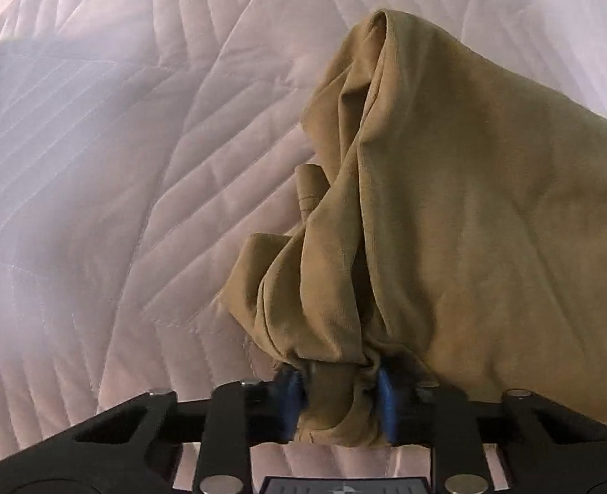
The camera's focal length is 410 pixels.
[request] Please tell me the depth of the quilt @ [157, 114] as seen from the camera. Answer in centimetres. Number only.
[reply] 20.6
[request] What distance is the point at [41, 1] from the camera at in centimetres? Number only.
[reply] 23.6
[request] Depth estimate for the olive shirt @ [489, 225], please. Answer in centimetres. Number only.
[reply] 13.1
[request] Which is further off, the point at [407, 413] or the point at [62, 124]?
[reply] point at [62, 124]
